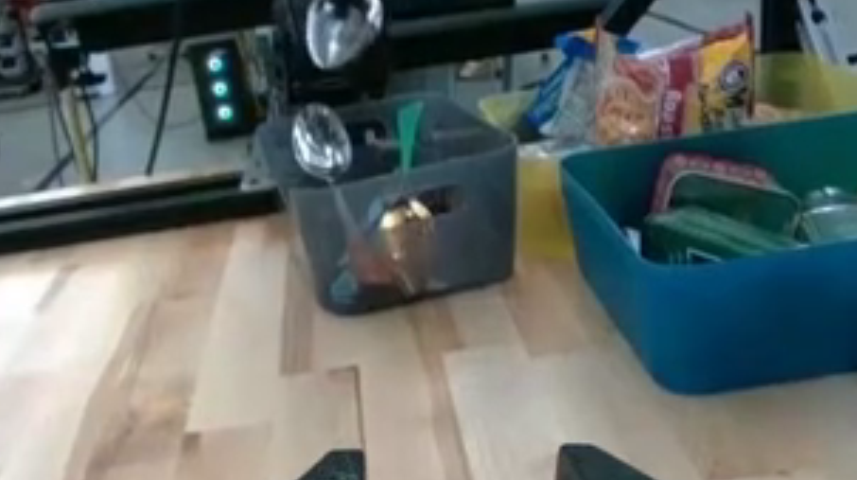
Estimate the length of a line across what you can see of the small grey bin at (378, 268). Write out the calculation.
Physical span: about 12.9 cm
Edges: (294, 219), (516, 182)
Span in pixels = sqrt((516 - 294)^2 + (219 - 182)^2) = 225 px
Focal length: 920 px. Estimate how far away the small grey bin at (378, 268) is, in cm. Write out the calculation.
Distance from the camera = focal length * physical span / span in pixels = 920 * 12.9 / 225 = 52.7 cm
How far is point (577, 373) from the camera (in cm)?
45.0
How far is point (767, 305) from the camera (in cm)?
38.8
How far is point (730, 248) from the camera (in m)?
0.43
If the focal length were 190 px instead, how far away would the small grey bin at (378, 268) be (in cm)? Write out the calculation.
Distance from the camera = focal length * physical span / span in pixels = 190 * 12.9 / 225 = 10.9 cm
